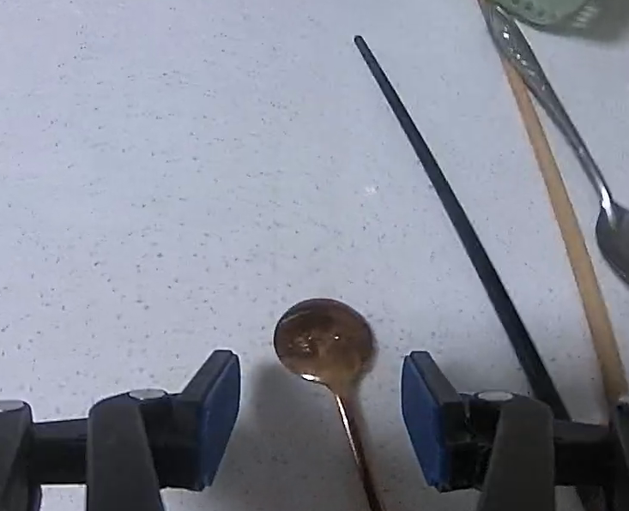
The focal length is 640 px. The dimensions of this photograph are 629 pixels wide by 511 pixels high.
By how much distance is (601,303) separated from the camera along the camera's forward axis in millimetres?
223

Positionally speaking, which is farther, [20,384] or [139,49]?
[139,49]

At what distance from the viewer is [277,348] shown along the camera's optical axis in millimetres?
200

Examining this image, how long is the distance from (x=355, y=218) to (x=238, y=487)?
0.101 metres

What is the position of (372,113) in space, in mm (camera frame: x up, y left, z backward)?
(56, -23, -252)

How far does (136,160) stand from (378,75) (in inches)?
4.16

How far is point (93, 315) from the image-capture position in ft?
0.654

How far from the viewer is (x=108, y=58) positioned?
0.250 metres

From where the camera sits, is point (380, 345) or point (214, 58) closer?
point (380, 345)

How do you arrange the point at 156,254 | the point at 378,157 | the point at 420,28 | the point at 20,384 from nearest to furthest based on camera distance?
the point at 20,384 < the point at 156,254 < the point at 378,157 < the point at 420,28

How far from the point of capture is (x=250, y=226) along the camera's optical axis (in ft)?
0.727

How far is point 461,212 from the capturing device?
233 mm

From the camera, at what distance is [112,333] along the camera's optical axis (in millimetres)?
198

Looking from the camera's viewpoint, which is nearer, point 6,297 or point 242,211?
point 6,297

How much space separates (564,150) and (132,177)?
175 mm

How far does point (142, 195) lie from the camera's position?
0.222 m

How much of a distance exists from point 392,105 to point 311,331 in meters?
0.103

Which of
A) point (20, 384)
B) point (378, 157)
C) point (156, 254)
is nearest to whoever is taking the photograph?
point (20, 384)

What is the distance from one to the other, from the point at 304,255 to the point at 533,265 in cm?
8.4

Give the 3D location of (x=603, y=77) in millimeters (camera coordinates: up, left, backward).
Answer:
(85, -141, -283)

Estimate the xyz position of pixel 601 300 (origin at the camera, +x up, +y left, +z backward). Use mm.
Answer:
(-18, -106, -223)

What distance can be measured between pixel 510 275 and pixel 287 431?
3.82 inches

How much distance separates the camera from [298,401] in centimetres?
19.5
